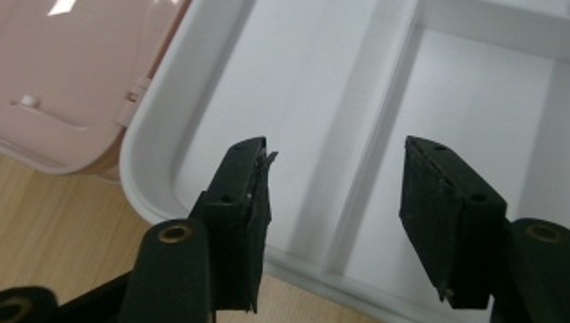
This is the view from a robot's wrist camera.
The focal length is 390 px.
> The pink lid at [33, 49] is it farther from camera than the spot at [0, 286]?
no
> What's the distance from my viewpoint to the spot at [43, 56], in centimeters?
20.2
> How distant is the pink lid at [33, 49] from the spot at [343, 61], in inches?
6.5
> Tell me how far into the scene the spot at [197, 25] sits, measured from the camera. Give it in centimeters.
14.5
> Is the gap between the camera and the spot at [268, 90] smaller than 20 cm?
yes
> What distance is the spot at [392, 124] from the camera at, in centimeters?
15.1
